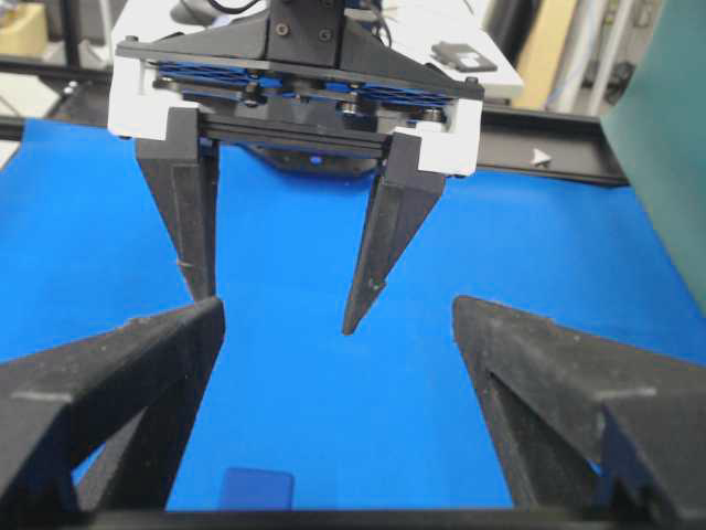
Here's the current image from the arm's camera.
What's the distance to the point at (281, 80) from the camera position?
Roughly 25.3 centimeters from the viewpoint.
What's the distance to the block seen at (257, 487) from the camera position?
Roughly 40.6 centimeters from the viewpoint.
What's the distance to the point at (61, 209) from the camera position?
Roughly 65.9 centimeters from the viewpoint.
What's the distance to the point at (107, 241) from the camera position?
Roughly 63.1 centimeters from the viewpoint.
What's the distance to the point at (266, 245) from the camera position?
Roughly 65.8 centimeters from the viewpoint.
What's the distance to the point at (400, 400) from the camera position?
Roughly 53.0 centimeters from the viewpoint.
